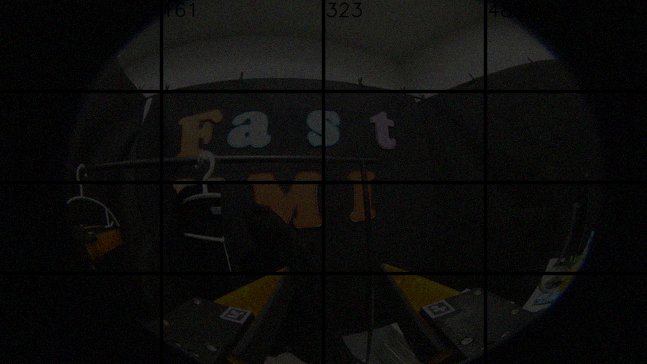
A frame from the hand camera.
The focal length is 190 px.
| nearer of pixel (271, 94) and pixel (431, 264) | Pixel (271, 94) |
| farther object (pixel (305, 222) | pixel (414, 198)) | Pixel (414, 198) |
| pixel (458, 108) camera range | 95.4 centimeters |
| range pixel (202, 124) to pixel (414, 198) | 148.5 centimeters |
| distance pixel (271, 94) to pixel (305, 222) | 89.2 centimeters |
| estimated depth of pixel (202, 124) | 84.5 centimeters |
